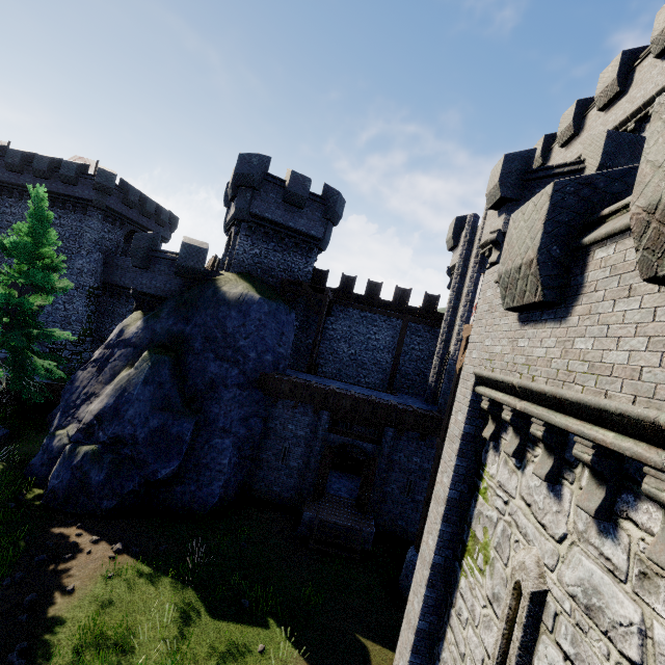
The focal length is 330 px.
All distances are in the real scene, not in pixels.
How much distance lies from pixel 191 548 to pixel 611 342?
13397 millimetres

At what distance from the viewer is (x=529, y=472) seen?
554 cm

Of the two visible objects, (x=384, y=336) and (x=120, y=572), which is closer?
(x=120, y=572)

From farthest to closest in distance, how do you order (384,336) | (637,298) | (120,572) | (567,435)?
(384,336), (120,572), (567,435), (637,298)

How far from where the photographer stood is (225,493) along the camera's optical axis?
1441 cm

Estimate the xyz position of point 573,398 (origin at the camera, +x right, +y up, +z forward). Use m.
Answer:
(2.95, -0.81, 4.08)

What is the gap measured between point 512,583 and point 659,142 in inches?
234

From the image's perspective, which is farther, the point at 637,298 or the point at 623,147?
the point at 623,147

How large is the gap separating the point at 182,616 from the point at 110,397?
866 cm

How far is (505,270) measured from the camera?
5.91 metres

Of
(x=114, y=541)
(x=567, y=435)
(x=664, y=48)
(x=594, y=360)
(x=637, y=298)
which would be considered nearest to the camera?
(x=637, y=298)

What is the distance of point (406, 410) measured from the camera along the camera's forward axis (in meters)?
15.4

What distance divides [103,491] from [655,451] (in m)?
15.5

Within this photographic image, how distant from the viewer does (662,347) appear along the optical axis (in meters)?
3.14

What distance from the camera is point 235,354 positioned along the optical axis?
15.9 metres

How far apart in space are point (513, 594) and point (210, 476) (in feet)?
40.0

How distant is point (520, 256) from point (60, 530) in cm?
1558

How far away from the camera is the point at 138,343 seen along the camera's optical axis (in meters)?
15.9

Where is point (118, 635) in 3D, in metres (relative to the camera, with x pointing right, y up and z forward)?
(-5.20, -7.37, 8.09)

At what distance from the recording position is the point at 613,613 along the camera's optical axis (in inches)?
139

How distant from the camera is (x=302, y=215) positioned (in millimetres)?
20547

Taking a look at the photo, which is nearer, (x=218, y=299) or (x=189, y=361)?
(x=189, y=361)

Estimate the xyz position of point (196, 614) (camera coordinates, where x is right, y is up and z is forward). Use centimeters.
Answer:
(-372, -774, 912)
